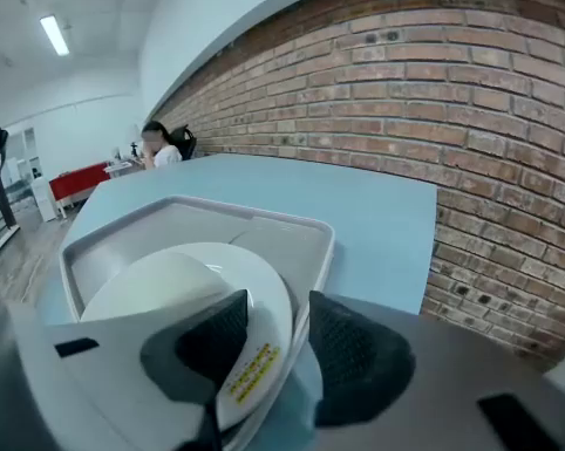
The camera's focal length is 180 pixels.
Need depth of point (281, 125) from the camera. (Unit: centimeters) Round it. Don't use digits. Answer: Seventy-three centimetres.
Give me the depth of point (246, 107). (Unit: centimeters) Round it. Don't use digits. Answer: Eighty-four centimetres.
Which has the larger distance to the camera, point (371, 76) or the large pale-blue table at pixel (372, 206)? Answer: Point (371, 76).
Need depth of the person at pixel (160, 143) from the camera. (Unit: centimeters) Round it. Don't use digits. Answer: Ninety-nine centimetres.
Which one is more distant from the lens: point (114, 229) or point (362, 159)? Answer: Point (362, 159).
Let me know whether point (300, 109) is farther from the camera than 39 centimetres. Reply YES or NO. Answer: YES.
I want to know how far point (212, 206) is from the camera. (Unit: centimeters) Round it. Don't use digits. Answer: Twenty-seven centimetres.
